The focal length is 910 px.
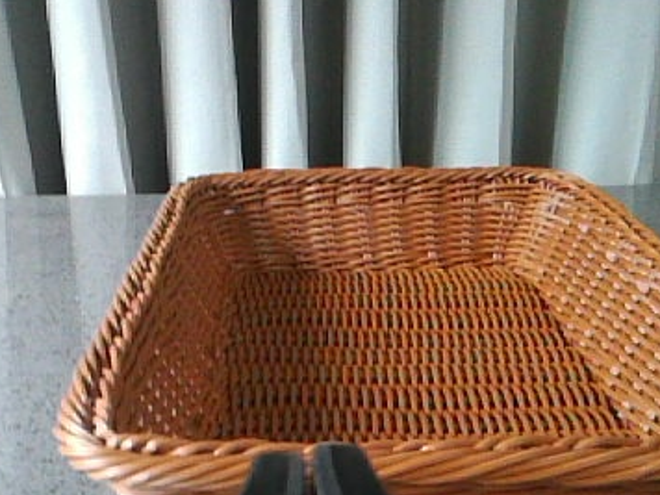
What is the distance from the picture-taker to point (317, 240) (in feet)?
1.81

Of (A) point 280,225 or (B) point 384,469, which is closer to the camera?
(B) point 384,469

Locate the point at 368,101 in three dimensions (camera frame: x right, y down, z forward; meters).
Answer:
(0.031, -0.121, 0.757)

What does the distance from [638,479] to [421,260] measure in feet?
1.00

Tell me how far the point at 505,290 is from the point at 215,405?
0.20 m

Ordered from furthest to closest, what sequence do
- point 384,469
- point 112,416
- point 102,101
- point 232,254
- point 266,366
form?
point 102,101 → point 232,254 → point 266,366 → point 112,416 → point 384,469

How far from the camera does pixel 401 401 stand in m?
0.39

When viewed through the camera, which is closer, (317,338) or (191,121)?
(317,338)

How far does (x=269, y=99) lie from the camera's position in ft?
2.50

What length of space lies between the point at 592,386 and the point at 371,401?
10.1 centimetres

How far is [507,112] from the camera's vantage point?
0.77 m

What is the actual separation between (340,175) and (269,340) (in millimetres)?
138

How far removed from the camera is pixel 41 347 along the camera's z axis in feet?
1.58

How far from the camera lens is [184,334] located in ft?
1.30

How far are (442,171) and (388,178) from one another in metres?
0.03

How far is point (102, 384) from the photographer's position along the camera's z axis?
297mm

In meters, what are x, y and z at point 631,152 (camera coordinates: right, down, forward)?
(0.259, -0.081, 0.788)

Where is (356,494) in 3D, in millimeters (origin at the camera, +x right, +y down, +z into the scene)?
(3, 26, 95)

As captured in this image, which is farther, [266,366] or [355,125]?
[355,125]

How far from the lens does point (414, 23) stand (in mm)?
759

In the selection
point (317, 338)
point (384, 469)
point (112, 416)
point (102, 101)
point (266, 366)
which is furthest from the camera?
point (102, 101)

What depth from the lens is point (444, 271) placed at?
1.794 feet

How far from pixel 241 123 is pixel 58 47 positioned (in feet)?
0.52
